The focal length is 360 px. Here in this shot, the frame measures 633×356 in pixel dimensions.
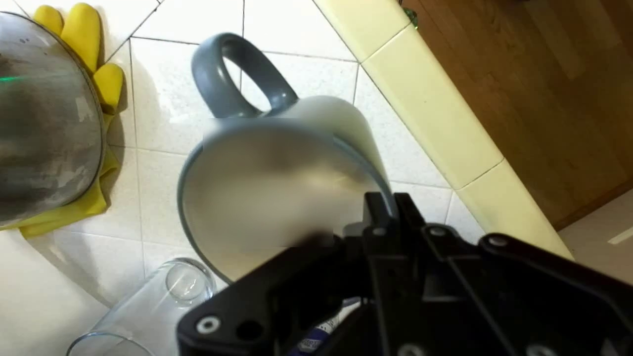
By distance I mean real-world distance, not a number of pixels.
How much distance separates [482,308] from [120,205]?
0.409 meters

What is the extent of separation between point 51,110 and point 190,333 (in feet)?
0.987

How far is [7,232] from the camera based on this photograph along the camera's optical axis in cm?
42.4

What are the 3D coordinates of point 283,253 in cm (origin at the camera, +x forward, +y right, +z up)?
(11.4, -1.1, -2.3)

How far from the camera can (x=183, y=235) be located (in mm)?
406

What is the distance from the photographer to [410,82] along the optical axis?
326 millimetres

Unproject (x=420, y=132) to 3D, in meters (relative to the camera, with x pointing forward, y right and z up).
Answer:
(0.340, 0.094, 0.044)

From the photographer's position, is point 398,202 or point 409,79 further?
point 409,79

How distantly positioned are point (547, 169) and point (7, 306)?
139.5 cm

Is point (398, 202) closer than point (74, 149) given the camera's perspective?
Yes

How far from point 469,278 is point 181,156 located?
1.109ft

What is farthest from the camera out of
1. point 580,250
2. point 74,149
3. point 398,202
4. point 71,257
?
point 580,250

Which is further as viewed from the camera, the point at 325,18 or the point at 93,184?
the point at 93,184

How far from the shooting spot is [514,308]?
83 mm

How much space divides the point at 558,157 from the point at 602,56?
1.051 ft

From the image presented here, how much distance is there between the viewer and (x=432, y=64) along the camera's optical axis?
12.57 inches

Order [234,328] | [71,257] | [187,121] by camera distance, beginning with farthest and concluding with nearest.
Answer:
1. [71,257]
2. [187,121]
3. [234,328]

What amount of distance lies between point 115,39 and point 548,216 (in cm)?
138.0

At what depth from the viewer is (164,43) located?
1.117 ft

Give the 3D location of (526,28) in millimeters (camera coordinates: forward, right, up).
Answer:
(1082, 617, 448)

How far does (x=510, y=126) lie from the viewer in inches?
46.45

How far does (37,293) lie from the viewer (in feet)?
1.467

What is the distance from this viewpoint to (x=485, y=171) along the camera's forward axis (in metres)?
0.345
